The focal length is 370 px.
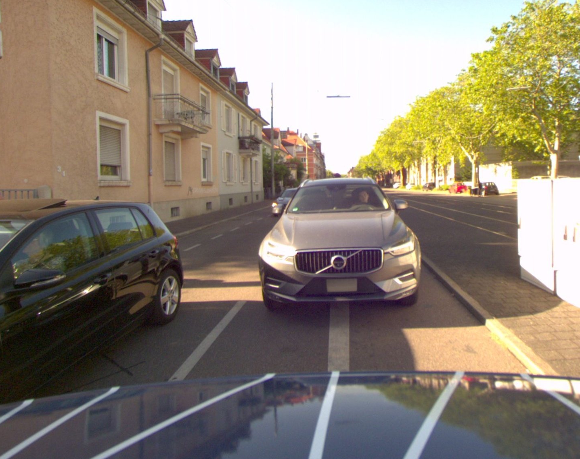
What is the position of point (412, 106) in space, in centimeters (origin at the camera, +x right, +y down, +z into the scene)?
(2042, -2013, 5661)

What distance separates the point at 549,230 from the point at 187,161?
54.0ft

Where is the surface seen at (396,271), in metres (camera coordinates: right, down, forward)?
(1.16, 0.44, 3.88)

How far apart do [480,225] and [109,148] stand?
12552 mm

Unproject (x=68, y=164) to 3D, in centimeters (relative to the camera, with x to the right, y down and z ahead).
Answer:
(-586, -181, 1060)

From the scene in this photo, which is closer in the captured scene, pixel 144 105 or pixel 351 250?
pixel 351 250

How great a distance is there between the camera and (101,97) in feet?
38.5

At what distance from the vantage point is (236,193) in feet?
86.5

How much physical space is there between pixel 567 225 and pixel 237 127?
24.9 meters

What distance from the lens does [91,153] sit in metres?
11.5

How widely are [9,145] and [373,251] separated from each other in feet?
33.6

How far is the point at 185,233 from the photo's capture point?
539 inches

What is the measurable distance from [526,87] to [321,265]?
28232 mm

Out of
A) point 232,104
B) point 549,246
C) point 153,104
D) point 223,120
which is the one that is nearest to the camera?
point 549,246

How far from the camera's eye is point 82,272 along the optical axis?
354 centimetres

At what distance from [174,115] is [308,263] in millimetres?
15220

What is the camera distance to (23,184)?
1014 centimetres

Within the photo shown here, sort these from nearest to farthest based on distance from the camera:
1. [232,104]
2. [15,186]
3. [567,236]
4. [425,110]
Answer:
1. [567,236]
2. [15,186]
3. [232,104]
4. [425,110]

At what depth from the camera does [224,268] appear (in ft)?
26.3

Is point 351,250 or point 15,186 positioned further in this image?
point 15,186

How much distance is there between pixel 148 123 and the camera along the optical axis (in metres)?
14.2

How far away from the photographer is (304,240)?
4336 mm

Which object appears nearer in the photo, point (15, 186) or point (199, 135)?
point (15, 186)
